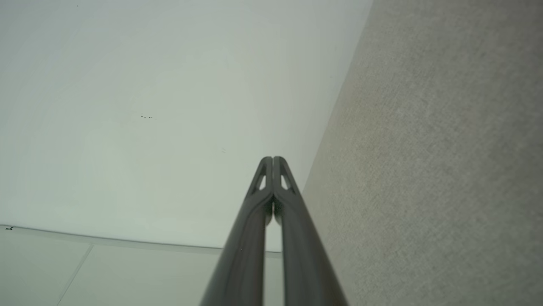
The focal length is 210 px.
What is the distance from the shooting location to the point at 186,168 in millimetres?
728

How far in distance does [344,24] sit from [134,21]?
524mm

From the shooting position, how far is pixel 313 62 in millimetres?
555

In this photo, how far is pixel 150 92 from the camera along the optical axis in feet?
1.987

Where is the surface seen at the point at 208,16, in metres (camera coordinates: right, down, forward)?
(-0.151, -0.329, 0.505)

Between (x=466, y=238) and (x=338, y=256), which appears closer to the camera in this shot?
(x=466, y=238)

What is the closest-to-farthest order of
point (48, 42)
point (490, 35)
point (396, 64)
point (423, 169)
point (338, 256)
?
1. point (490, 35)
2. point (423, 169)
3. point (396, 64)
4. point (338, 256)
5. point (48, 42)

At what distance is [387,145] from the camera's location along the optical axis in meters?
0.212

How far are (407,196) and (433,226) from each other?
3.2cm

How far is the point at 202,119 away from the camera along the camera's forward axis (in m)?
0.652

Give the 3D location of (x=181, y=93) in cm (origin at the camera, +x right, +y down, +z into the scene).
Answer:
(-26.1, -16.8, 60.9)

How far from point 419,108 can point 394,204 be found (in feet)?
0.294

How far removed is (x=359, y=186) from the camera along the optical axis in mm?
250

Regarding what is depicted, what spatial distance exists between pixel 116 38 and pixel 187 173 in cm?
44.4

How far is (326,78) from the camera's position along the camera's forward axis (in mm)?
576

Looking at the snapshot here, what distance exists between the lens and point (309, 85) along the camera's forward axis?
588mm

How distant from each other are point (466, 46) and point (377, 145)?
11.2 centimetres

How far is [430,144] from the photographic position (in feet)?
0.532

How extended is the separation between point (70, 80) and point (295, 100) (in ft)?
2.064

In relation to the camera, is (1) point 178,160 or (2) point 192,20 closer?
(2) point 192,20

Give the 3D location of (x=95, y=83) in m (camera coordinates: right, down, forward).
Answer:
(-0.493, -0.189, 0.570)

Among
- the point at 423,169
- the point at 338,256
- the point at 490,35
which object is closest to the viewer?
the point at 490,35

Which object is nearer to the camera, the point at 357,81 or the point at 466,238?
the point at 466,238
